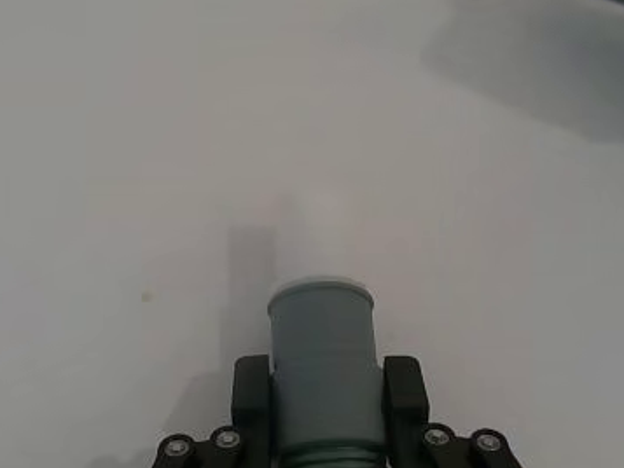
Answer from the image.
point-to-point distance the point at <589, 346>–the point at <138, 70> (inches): 5.8
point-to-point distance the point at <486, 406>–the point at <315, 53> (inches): 4.6
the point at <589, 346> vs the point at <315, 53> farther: point at <315, 53>
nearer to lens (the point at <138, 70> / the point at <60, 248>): point at <60, 248>
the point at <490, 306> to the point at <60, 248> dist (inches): 4.4
